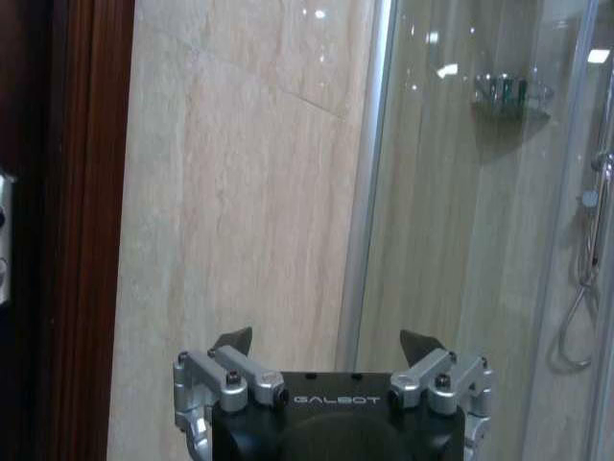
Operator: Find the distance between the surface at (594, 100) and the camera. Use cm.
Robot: Somewhere near 49.1 cm.
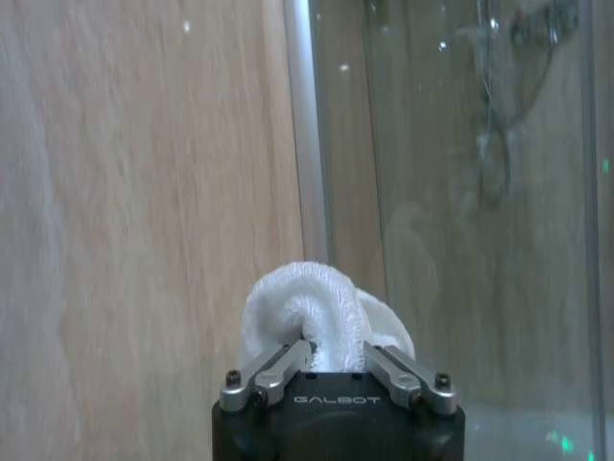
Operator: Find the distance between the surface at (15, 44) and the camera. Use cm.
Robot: Somewhere near 18.8 cm.
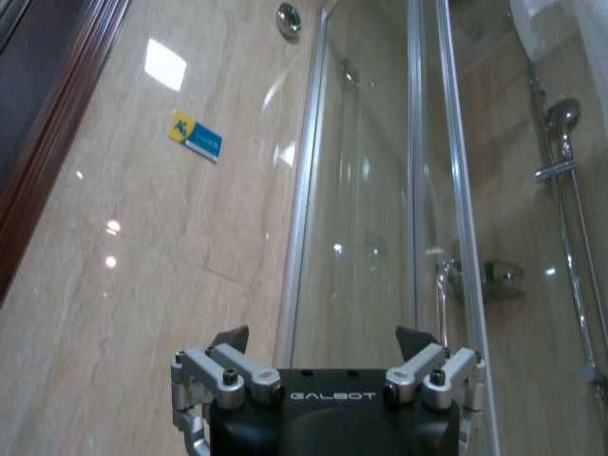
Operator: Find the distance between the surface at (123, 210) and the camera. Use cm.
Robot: Somewhere near 66.2 cm.
